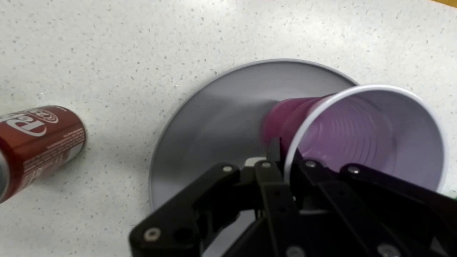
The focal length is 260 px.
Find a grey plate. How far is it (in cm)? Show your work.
Position in the image: (210, 134)
Opposite edges: (149, 184), (312, 62)
Apparent size = √((312 - 149)² + (184 - 62)²) = 204 px
Physical size ≈ 20.2 cm
Depth = focal length × physical size / apparent size = 260 × 20.2 / 204 = 25.7 cm
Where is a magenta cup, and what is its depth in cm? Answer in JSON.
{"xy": [368, 126], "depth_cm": 19.7}
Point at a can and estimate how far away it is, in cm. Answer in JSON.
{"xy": [41, 130], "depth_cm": 19.9}
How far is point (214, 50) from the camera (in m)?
0.26
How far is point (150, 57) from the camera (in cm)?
25.3
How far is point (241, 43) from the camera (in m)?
0.26
